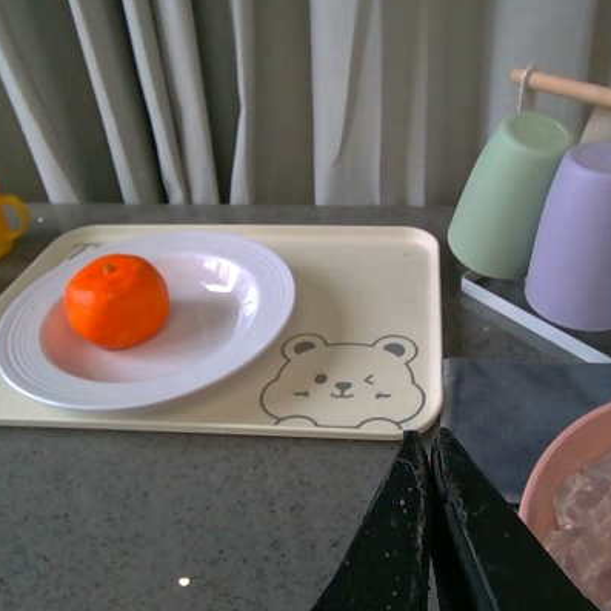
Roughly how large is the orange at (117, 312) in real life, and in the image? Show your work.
Physical span ≈ 7.2 cm
Edges: (117, 254), (117, 348)
Span in pixels = 348 - 254 = 94 px
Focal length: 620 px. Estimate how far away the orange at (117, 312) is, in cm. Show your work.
Depth = focal length × physical span / span in pixels = 620 × 7.2 / 94 = 47.5 cm
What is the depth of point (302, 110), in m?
0.636
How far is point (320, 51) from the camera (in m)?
0.572
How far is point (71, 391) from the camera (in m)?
0.396
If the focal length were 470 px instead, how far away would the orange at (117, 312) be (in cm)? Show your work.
Depth = focal length × physical span / span in pixels = 470 × 7.2 / 94 = 36.0 cm
